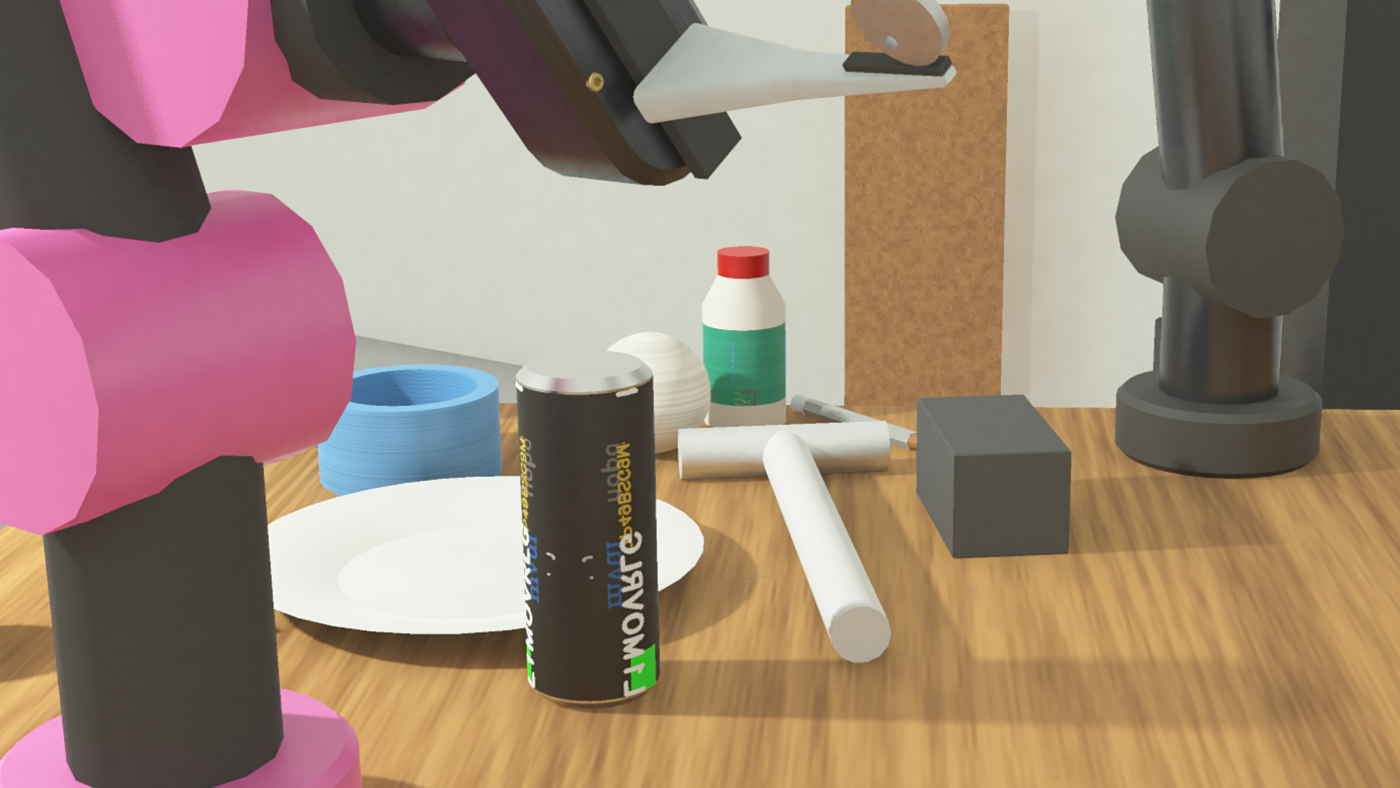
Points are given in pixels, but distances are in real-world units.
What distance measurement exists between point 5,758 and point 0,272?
0.592 feet

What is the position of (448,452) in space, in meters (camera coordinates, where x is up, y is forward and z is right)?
(-0.030, 1.076, -0.130)

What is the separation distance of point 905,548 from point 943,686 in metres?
0.17

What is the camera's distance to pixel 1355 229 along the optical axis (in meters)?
2.17

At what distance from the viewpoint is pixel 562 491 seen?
2.597ft

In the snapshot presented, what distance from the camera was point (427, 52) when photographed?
578 mm

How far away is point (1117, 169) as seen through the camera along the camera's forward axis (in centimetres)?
400.5

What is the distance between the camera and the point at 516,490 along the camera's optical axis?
1047mm

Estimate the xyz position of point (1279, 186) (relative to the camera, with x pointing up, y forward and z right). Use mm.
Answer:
(105, 1056, 294)

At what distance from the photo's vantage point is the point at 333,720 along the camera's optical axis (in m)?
0.73

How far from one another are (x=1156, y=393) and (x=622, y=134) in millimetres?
636

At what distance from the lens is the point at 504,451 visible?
1.16 meters

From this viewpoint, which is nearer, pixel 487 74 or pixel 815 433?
pixel 487 74

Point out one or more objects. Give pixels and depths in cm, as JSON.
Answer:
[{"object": "hammer", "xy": [808, 509], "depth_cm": 97.4}, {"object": "block", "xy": [993, 476], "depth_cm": 96.8}]

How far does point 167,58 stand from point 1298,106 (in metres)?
1.95

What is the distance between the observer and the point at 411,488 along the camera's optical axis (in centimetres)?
104.7

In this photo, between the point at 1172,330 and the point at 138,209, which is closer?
the point at 138,209

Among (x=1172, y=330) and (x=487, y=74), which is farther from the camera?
(x=1172, y=330)
